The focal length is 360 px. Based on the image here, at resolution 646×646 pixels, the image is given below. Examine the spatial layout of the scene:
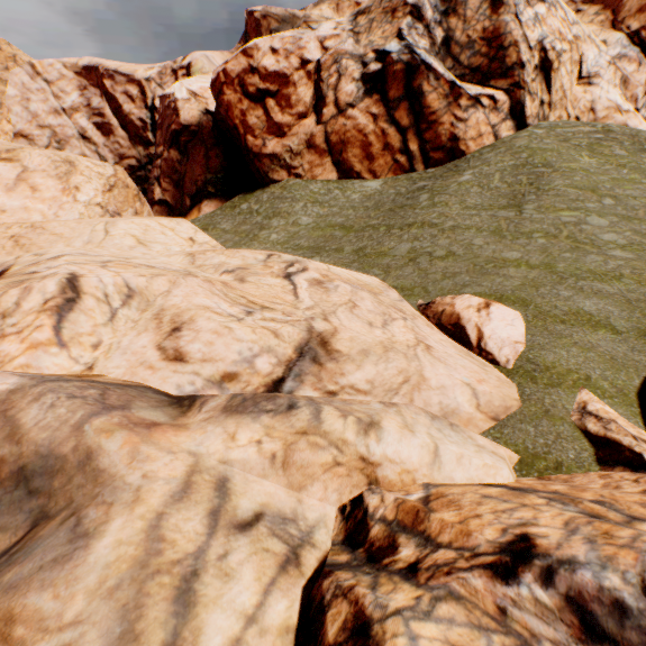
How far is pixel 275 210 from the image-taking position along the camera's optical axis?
92.4 ft

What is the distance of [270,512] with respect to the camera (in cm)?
499

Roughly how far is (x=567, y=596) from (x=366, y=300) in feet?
29.1

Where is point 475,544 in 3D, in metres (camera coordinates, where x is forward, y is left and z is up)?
(3.54, -1.56, -2.26)

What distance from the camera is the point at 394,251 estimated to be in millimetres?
18074

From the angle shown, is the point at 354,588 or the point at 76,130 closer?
the point at 354,588

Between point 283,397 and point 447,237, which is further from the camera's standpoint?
point 447,237

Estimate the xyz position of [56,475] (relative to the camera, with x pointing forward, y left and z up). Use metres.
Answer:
(4.75, 3.51, -2.02)

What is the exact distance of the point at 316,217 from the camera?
2632 centimetres

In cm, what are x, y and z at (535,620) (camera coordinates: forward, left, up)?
(288, -178, -249)

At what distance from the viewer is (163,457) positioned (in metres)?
5.14

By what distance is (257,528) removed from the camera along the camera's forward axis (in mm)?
4640

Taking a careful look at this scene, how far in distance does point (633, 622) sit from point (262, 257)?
12.4m

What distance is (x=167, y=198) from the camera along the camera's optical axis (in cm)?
3919

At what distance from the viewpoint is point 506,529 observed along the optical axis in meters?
3.65

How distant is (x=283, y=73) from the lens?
100 feet

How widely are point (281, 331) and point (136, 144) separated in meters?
51.2

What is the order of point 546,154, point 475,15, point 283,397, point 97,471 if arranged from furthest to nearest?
point 475,15
point 546,154
point 283,397
point 97,471

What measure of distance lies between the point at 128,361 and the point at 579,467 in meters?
9.36

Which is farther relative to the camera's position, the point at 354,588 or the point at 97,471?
the point at 97,471

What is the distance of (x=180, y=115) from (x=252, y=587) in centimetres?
4245

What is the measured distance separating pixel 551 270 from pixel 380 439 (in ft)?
37.6

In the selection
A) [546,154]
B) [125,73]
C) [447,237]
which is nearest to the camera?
[447,237]
